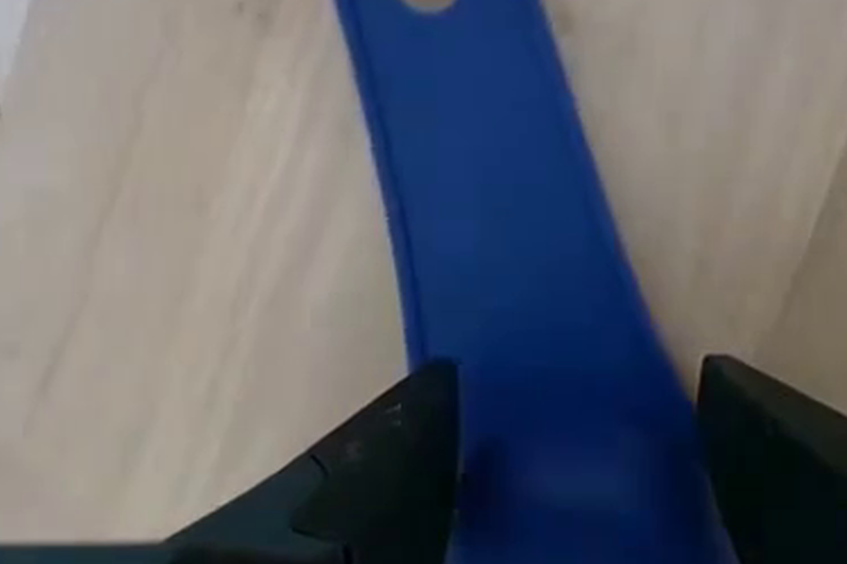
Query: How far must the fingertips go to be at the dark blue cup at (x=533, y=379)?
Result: 8 mm from the fingertips.
